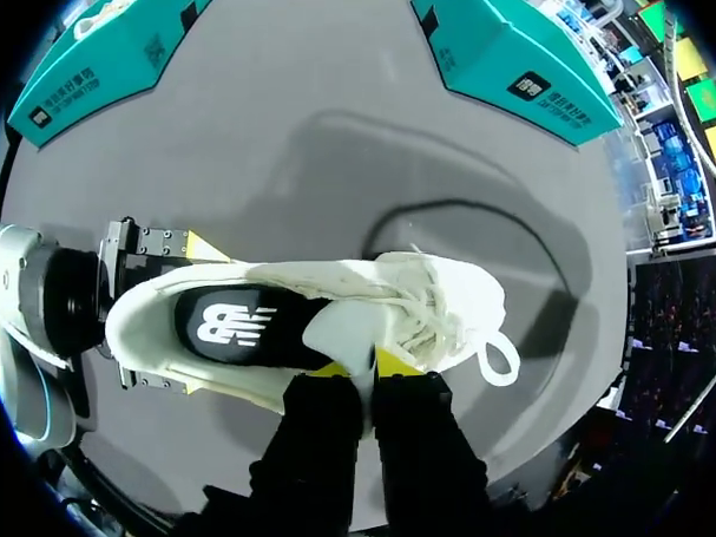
1. Range to the black insole at (232, 323)? [inches]
Around 6.2 in.
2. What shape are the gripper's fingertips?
The yellow fingertips look roughly triangular.
3. How far is the surface at (225, 203) away from the black insole at (232, 323)? [inches]
Around 4.4 in.
4. which is deeper the surface at (251, 430) or the surface at (480, 124)
The surface at (480, 124).
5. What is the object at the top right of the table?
It is a teal box with a black label and white printed characters.
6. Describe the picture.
A white shoe with a black New Balance insole is held by robotic grippers with yellow tips over a grey table, with teal boxes at the far edge.
